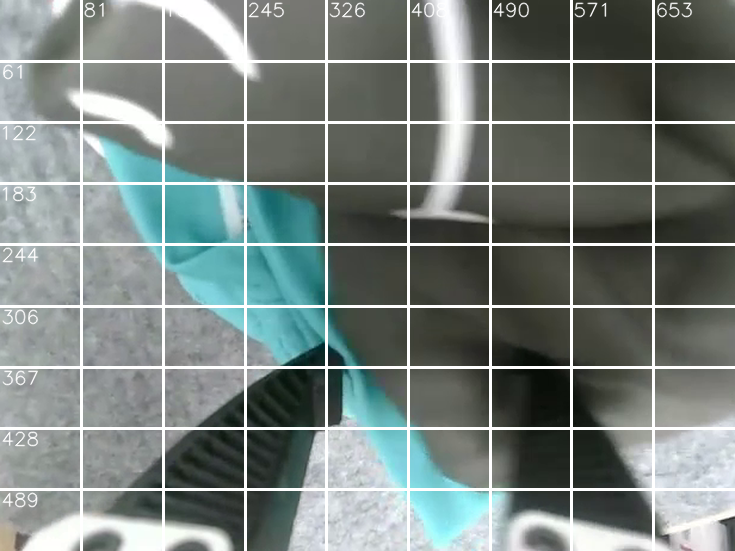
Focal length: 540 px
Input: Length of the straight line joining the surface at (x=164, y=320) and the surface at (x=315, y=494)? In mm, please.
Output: 83 millimetres.
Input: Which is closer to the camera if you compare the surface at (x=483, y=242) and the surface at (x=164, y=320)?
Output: The surface at (x=483, y=242).
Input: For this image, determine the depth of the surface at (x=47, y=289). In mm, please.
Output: 165 millimetres.
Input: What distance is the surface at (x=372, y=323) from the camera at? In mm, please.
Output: 122 millimetres.
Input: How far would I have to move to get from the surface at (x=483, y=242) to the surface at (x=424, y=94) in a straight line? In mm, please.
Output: 35 millimetres.
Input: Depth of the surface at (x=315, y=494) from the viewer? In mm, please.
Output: 197 millimetres.
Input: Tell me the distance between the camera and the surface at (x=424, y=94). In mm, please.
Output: 100 millimetres.
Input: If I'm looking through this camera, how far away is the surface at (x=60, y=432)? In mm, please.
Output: 178 millimetres.
